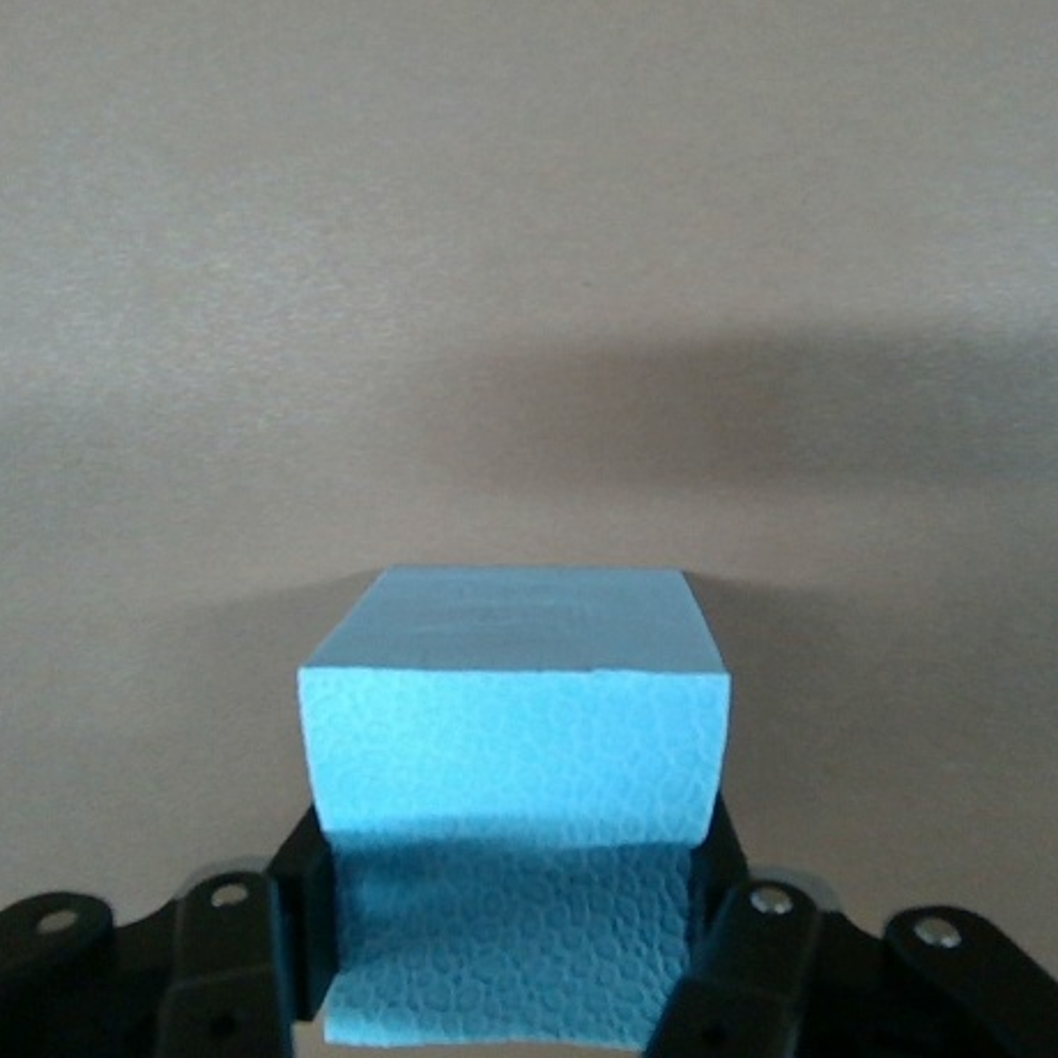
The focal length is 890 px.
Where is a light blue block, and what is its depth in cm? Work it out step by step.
Location: (514, 725)
Edges: (318, 808), (711, 808)
Size in the image = 711 - 318 = 393 px
True size ~ 5.7 cm
Distance from the camera = focal length * true size / size in the image = 890 * 5.7 / 393 = 12.9 cm
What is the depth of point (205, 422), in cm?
17.3
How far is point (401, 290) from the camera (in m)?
0.17
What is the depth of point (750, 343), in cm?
17.1
